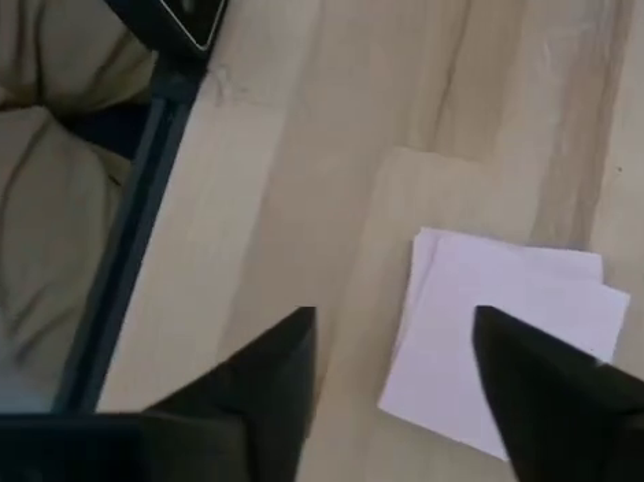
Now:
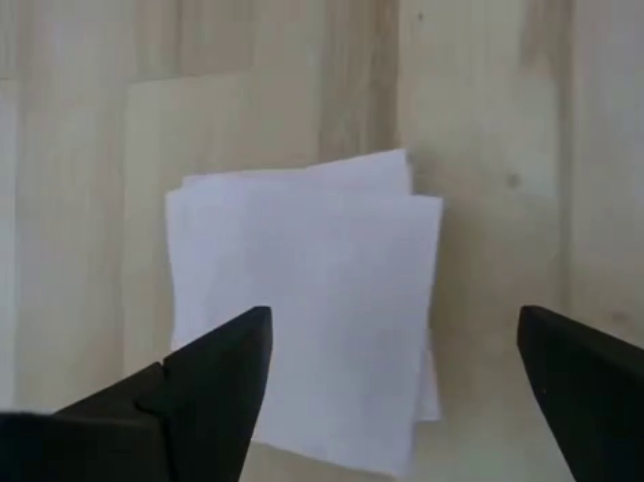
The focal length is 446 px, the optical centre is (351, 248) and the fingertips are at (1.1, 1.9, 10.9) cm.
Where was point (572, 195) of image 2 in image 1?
out of view
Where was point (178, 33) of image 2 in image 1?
[438, 122]
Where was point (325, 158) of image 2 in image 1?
[536, 243]
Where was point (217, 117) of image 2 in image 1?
[457, 190]
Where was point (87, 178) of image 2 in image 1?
[332, 204]
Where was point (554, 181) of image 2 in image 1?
out of view
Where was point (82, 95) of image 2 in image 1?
[343, 141]
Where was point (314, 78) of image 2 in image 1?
[537, 186]
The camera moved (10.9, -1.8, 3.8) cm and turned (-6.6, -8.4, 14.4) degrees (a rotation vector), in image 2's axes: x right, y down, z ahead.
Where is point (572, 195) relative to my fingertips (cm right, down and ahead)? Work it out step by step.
Match in image 1: out of view, so can't triangulate
Depth by eye ≈ 12.1 cm
Right of the camera = (x - centre x) · depth / focal length = (572 - 351) · 12.1 / 446 = 6.0 cm
Down from the camera = (y - centre y) · depth / focal length = (195 - 248) · 12.1 / 446 = -1.4 cm
Offset = (right, down, depth) - fingertips = (6.0, -1.4, 12.1) - (1.1, 1.9, 10.9) = (4.9, -3.3, 1.2) cm
Between the fingers? no
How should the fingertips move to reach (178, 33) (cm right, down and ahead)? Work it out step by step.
Match in image 1: (438, 122)
Lens distortion: small
With the camera's turn undone = (438, 122) rotated by (6.6, 8.4, -14.4) degrees = (469, 31)
Disparity in x = 469 - 178 = 291 px
Pixels from centre = 469 - 351 = 118 px
Depth = (focal length · move right - pixels from centre · move ahead) / disparity = (446 · 10.9 - 118 · 3.8) / 291 = (4861.4 - 448.4) / 291 = 4413 / 291 = 15.2 cm
Right of the camera = (x - centre x) · depth / focal length = (178 - 351) · 15.2 / 446 = -5.9 cm
Down from the camera = (y - centre y) · depth / focal length = (33 - 248) · 15.2 / 446 = -7.3 cm
Offset = (right, down, depth) - fingertips = (-5.9, -7.3, 15.2) - (1.1, 1.9, 10.9) = (-7.0, -9.2, 4.3) cm
Between the fingers? no
